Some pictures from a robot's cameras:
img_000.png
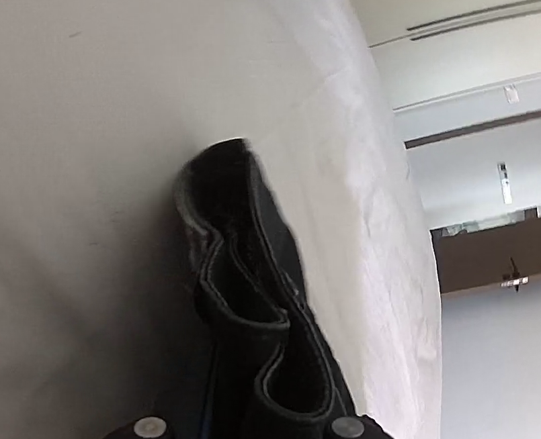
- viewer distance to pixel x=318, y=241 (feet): 1.3
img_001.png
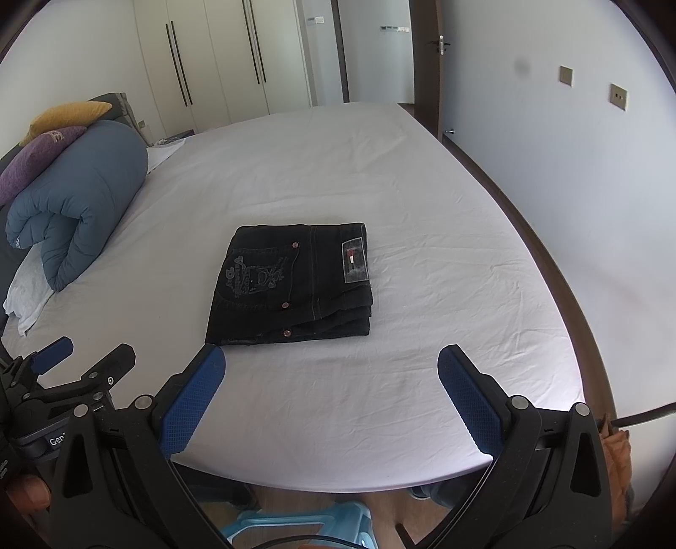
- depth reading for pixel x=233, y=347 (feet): 1.0
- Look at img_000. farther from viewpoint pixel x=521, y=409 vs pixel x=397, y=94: pixel x=397, y=94
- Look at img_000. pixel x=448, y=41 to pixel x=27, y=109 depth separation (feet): 6.7
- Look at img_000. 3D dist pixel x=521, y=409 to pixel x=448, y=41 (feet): 6.8
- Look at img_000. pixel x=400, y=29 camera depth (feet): 7.3
